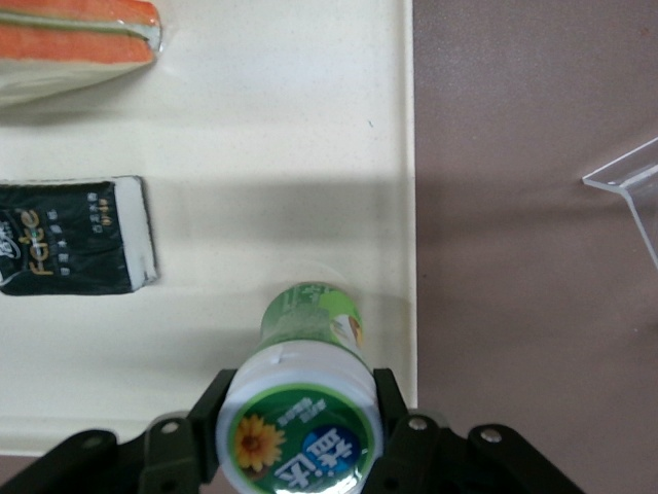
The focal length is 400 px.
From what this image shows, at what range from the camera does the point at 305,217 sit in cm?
19.5

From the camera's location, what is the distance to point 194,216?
0.201m

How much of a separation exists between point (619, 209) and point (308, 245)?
0.472 feet

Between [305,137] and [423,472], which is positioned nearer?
[423,472]

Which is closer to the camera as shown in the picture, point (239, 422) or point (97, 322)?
point (239, 422)

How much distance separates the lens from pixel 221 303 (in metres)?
0.212

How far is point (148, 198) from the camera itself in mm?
200

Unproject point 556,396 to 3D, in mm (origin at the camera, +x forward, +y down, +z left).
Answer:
(206, 78, -117)

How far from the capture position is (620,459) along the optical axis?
0.211 m

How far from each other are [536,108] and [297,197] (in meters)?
0.113

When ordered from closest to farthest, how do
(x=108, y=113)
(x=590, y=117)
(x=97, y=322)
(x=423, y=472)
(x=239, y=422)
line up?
(x=423, y=472) < (x=239, y=422) < (x=590, y=117) < (x=108, y=113) < (x=97, y=322)

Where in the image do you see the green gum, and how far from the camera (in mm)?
(305, 395), 118 mm

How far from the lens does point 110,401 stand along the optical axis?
0.239m

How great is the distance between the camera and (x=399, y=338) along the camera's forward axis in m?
0.205

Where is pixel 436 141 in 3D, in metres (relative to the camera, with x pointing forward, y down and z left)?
(0.180, -0.048, -0.047)

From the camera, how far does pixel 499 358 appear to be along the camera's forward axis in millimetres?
204

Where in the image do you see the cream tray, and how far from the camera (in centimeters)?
(279, 124), 18.4 centimeters

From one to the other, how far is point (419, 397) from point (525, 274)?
0.284 feet

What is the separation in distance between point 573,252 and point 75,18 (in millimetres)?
230
